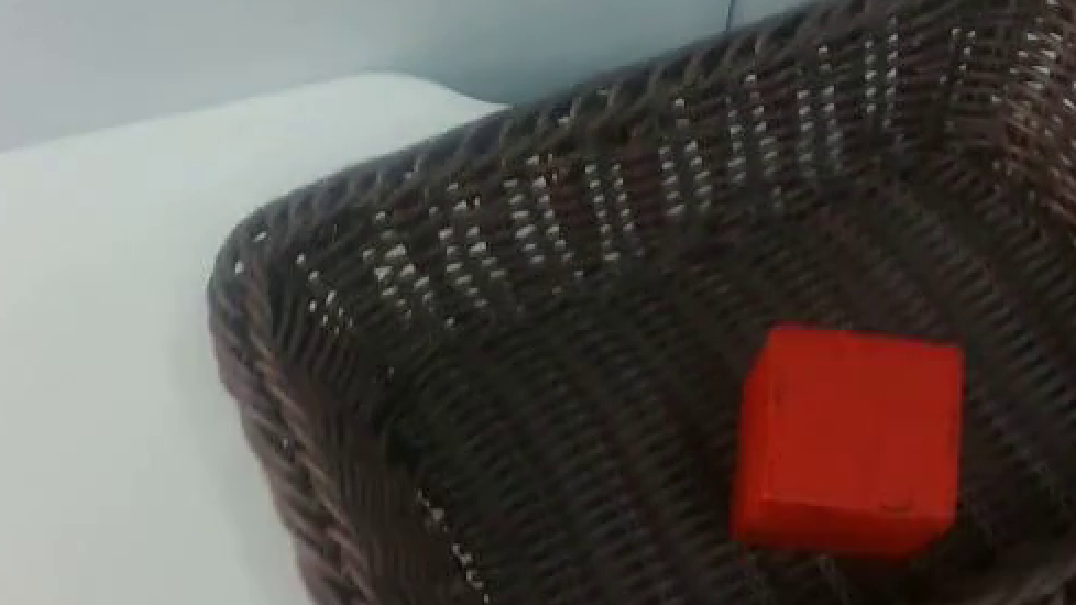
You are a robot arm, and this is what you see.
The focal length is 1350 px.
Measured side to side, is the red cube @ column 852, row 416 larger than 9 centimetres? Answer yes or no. No.
